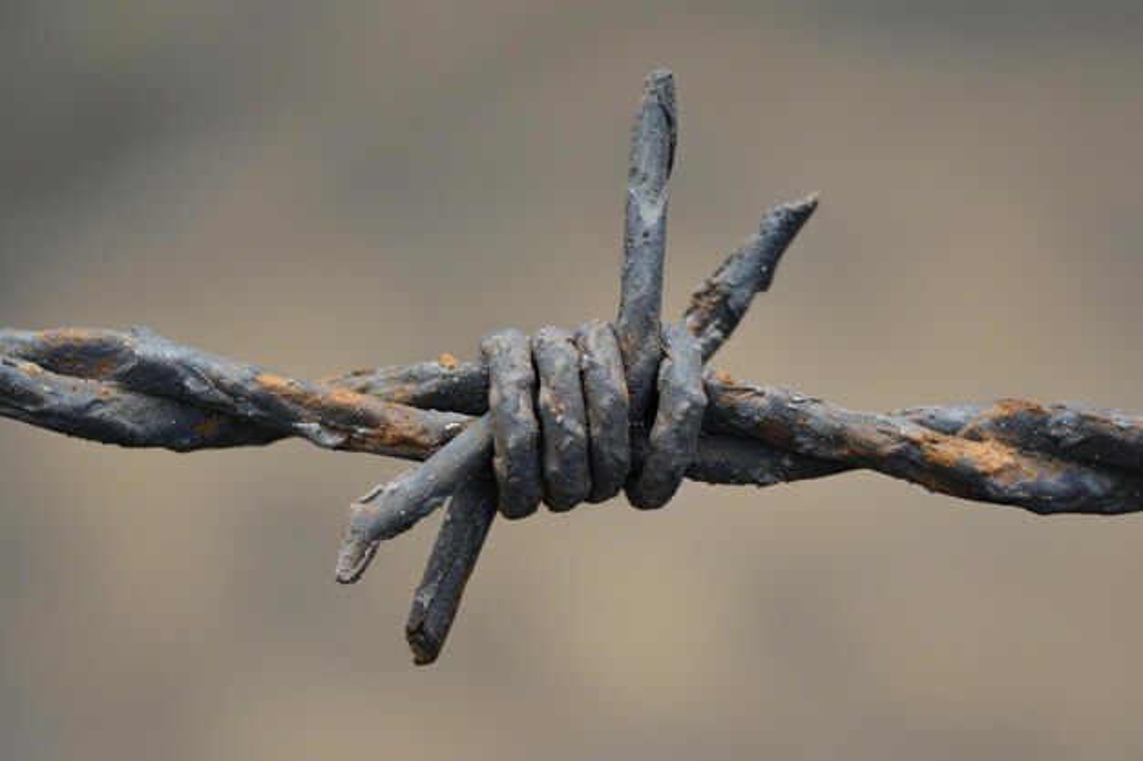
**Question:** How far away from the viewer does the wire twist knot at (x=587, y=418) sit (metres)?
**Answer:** About 0.134 metres

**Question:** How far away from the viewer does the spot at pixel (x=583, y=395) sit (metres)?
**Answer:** About 0.134 metres

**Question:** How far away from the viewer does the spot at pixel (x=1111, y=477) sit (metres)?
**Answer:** About 0.145 metres

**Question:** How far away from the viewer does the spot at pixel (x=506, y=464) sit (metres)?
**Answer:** About 0.132 metres

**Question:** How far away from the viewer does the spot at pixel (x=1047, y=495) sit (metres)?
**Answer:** About 0.144 metres

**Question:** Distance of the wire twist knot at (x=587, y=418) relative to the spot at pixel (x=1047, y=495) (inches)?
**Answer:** About 1.2 inches

